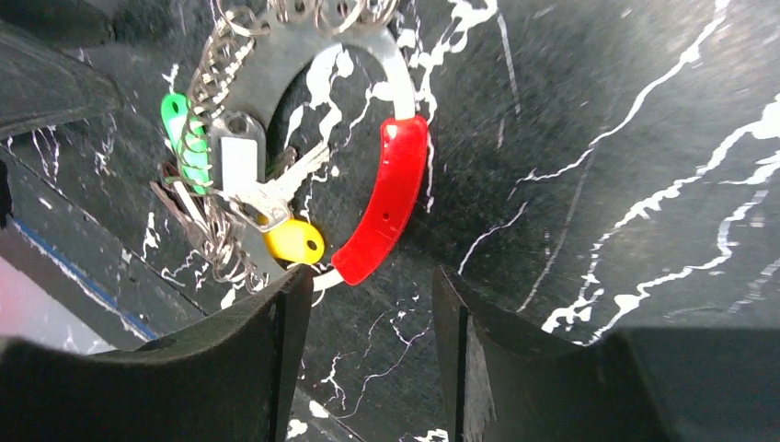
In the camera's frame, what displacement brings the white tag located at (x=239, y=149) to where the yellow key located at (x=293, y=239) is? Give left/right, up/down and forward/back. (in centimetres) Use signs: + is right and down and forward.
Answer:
(+2.1, +4.0, +1.5)
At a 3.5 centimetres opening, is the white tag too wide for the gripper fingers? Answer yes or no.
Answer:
No.
